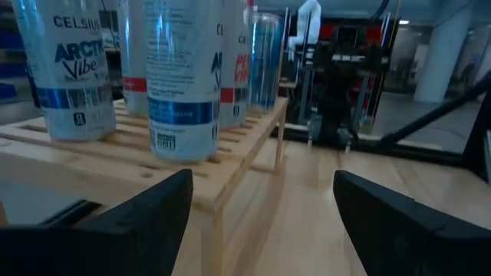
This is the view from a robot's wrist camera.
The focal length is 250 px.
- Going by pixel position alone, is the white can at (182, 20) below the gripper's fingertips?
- Nope
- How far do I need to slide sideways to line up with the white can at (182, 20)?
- 0.052 meters left
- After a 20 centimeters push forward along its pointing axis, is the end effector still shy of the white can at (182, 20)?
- Nope
